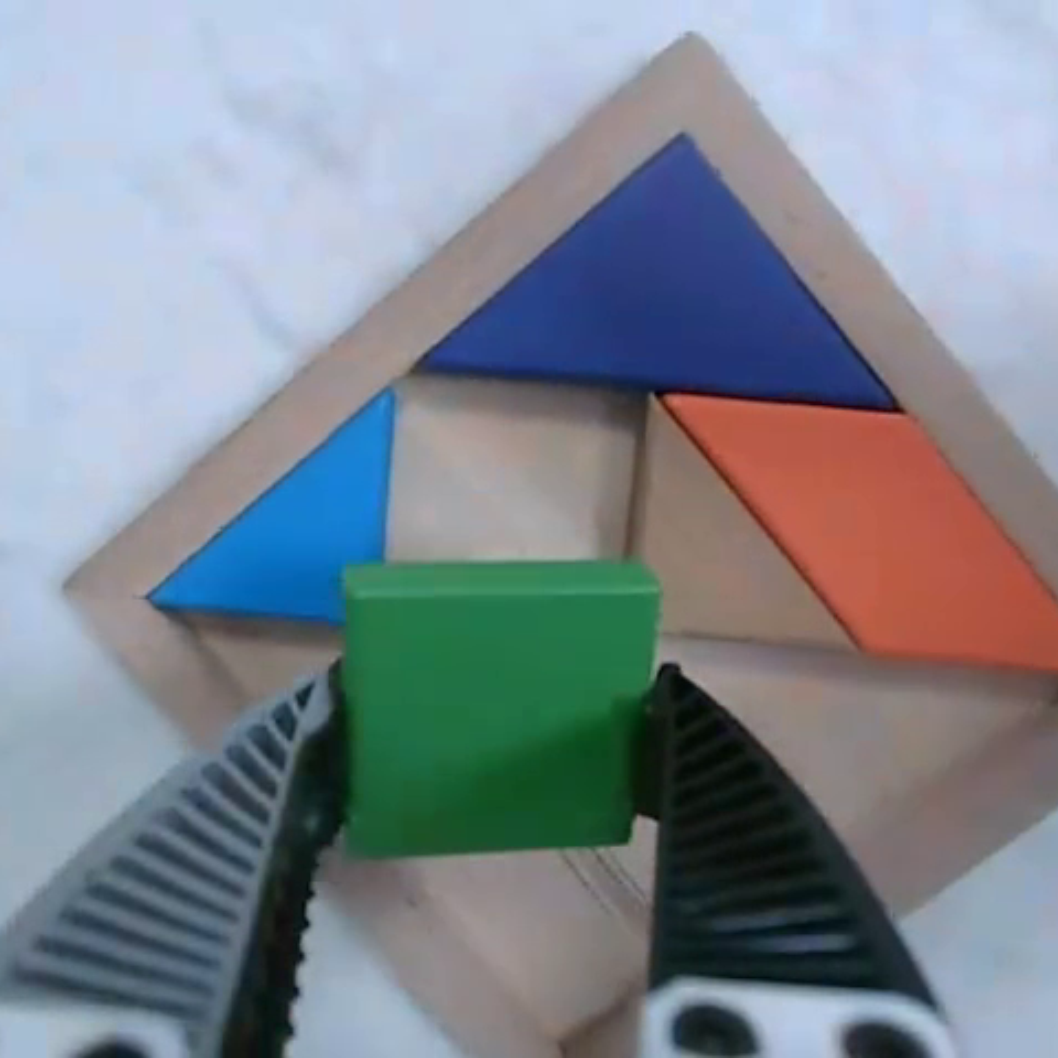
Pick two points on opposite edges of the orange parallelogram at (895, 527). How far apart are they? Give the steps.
Real size ≈ 2.5 cm
Opposite edges: (816, 592), (958, 477)
Apparent size = √((958 − 816)² + (592 − 477)²) = 183 px
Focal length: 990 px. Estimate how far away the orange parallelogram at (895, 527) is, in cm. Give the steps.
Depth = focal length × real size / apparent size = 990 × 2.5 / 183 = 13.5 cm
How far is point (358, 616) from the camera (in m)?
0.112
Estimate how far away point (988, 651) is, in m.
0.144
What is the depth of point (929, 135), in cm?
14.3
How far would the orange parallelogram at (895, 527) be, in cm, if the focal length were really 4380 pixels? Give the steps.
Depth = focal length × real size / apparent size = 4380 × 2.5 / 183 = 59.8 cm
